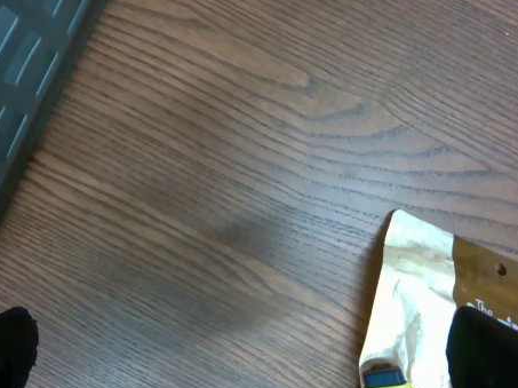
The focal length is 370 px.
Prompt: what's the forward distance to the beige pouch at <451, 300> from the fingertips along the approach axis
Response: Counting only the direction the gripper points, the beige pouch at <451, 300> is ahead of the jaw tips by 0.101 metres.

Prompt: teleop check: sideways distance from claw to the beige pouch at <451, 300>?
Response: The left/right gap between the gripper fingers and the beige pouch at <451, 300> measures 0.130 metres to the right.

